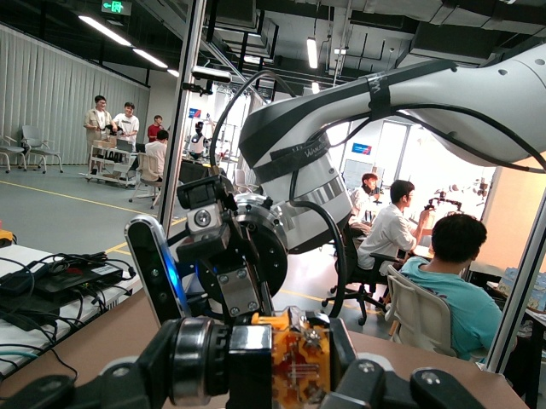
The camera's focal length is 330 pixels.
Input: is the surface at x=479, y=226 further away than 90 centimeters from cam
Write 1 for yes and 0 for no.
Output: 1
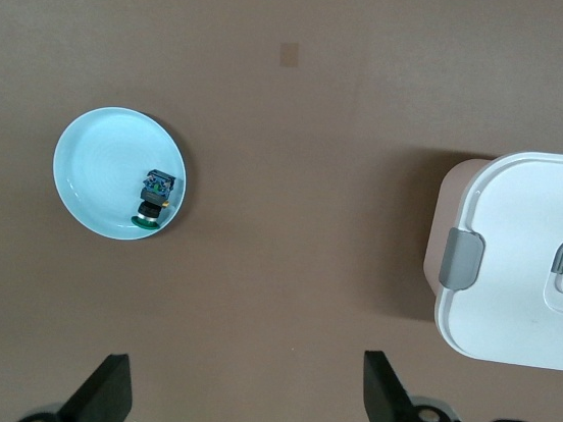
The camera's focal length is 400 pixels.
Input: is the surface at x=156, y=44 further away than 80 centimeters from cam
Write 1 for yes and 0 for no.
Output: 0
